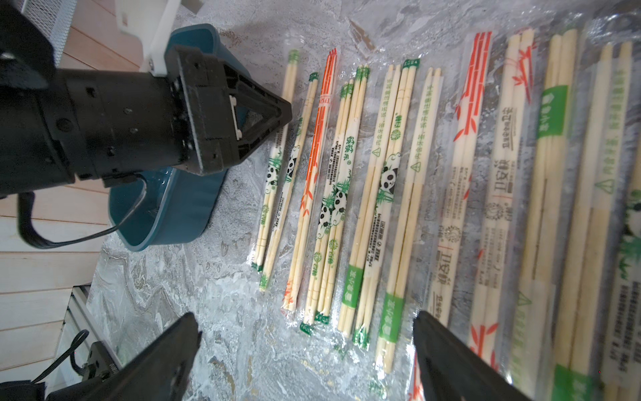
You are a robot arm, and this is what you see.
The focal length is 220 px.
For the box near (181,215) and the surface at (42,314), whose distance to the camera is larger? The surface at (42,314).
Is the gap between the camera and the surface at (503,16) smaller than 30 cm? Yes.
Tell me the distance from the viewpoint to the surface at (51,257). Approximately 48.0 cm.
